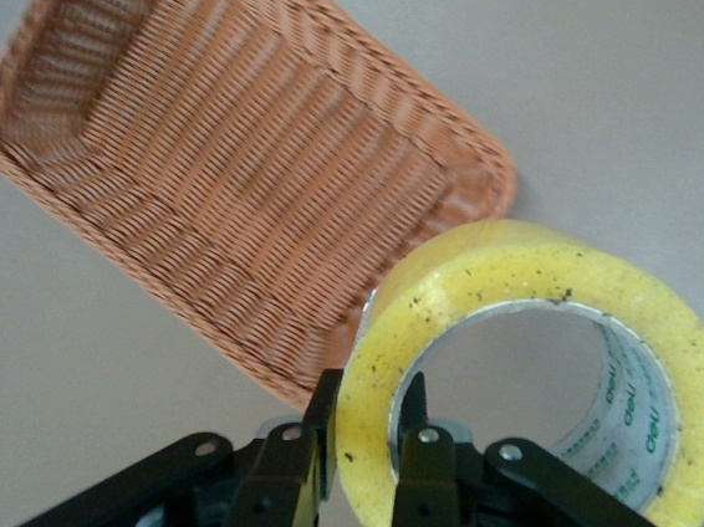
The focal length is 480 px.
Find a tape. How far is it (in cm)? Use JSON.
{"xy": [653, 440], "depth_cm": 13.8}
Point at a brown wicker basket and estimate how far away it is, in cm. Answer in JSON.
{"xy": [200, 113], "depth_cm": 39.0}
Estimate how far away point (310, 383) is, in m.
0.368
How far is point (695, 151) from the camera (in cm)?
36.6
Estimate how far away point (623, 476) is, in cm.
14.6
